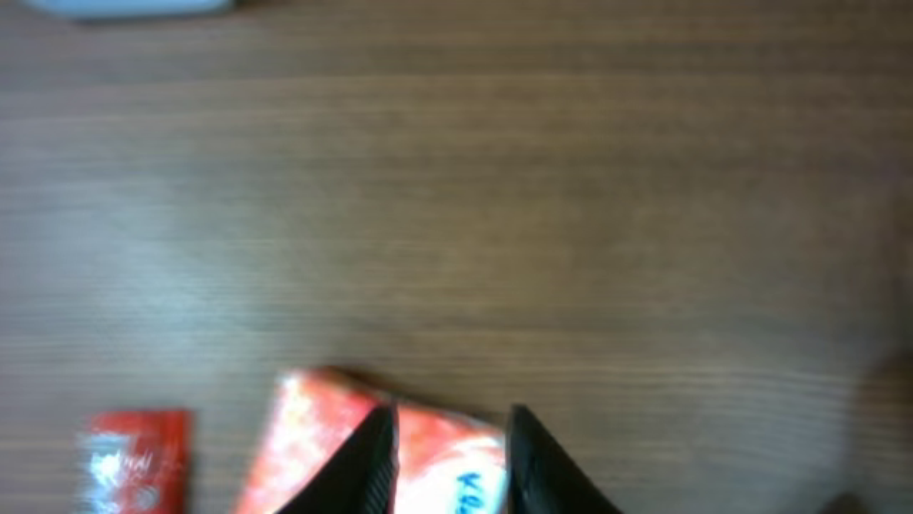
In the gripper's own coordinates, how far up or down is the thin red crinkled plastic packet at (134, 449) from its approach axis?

down by 5.5 cm

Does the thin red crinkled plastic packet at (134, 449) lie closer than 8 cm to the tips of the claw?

no

